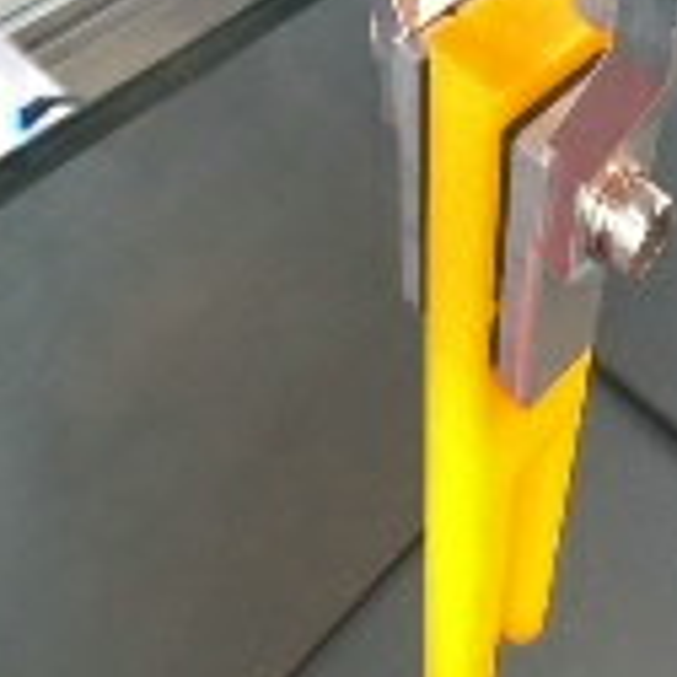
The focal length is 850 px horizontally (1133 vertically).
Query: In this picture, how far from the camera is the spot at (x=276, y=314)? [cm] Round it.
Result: 43
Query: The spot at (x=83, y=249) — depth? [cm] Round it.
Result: 39
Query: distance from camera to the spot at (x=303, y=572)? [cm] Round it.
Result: 42
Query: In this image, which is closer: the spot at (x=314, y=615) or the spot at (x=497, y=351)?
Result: spot at (x=497, y=351)
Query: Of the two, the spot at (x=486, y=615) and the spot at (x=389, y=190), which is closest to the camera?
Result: spot at (x=486, y=615)
